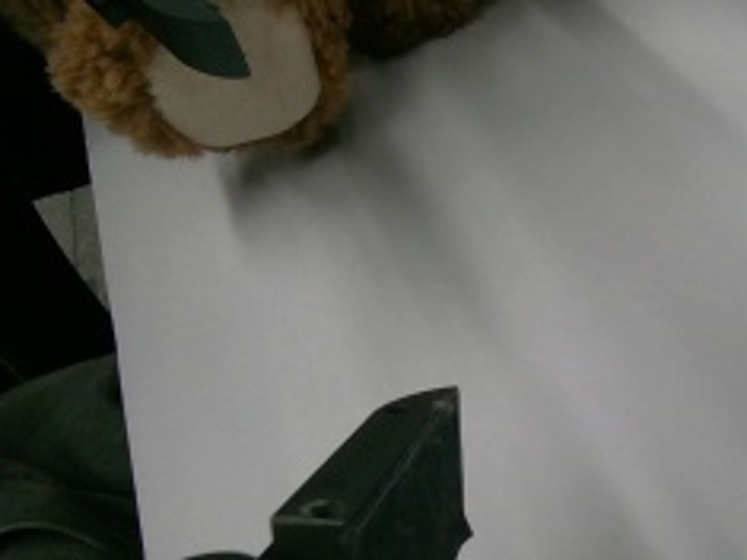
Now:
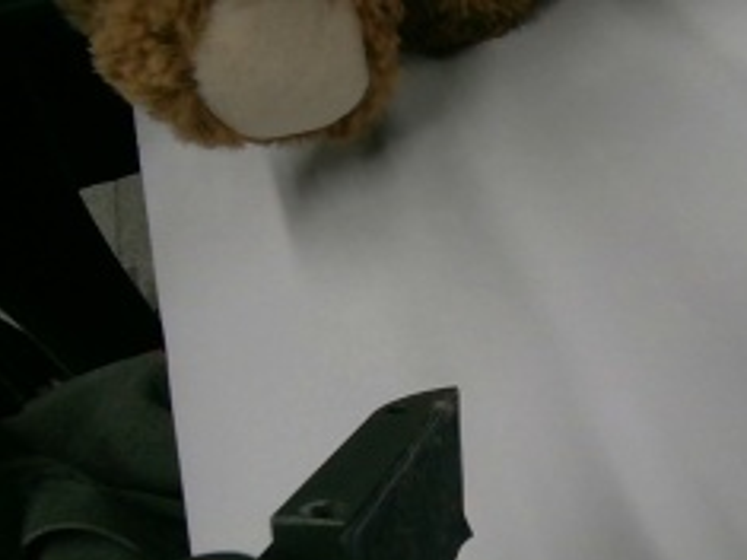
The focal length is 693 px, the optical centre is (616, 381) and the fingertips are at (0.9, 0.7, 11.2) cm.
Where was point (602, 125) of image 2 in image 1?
[541, 121]
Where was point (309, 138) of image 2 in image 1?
[266, 144]
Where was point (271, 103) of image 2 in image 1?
[227, 113]
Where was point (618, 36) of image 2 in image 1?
[556, 35]
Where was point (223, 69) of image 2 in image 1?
[177, 83]
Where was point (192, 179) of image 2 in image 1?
[139, 182]
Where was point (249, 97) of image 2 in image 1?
[205, 108]
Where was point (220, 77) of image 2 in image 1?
[175, 91]
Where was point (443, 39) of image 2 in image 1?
[392, 41]
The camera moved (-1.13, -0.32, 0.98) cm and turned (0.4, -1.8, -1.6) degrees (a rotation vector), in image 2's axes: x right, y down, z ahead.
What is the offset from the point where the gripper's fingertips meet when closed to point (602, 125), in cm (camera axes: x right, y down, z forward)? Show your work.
Same point in image 1: (541, 121)
Lens distortion: small
With the camera's turn undone = (541, 121) rotated by (-0.4, 1.8, 1.6) degrees = (570, 126)
Shift in x = 570 − 602 = -32 px
Pixels from centre = 570 − 616 = -46 px
Depth = (focal length × move right − pixels from centre × move ahead) / shift = (693 × (-1.13) − (-46) × 0.98) / (-32) = (-783.09 − (-45.08)) / (-32) = -738.01 / (-32) = 23.1 cm
Right of the camera = (x − centre x) × depth / focal length = (602 − 616) × 23.1 / 693 = -0.5 cm
Down from the camera = (y − centre y) × depth / focal length = (125 − 381) × 23.1 / 693 = -8.5 cm
Offset = (right, down, depth) − fingertips = (-0.5, -8.5, 23.1) − (0.9, 0.7, 11.2) = (-1.4, -9.2, 11.9) cm
Between the fingers? no
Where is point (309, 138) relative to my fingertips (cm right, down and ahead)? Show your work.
Same point in image 1: (266, 144)
Lens distortion: small
With the camera's turn undone = (266, 144) rotated by (-0.4, 1.8, 1.6) degrees = (300, 144)
Shift in x = 300 − 309 = -9 px, too small to triangulate
Depth ≈ 21.8 cm
Right of the camera = (x − centre x) × depth / focal length = (309 − 616) × 21.8 / 693 = -9.7 cm
Down from the camera = (y − centre y) × depth / focal length = (138 − 381) × 21.8 / 693 = -7.6 cm
Offset = (right, down, depth) − fingertips = (-9.7, -7.6, 21.8) − (0.9, 0.7, 11.2) = (-10.6, -8.3, 10.6) cm
Between the fingers? no
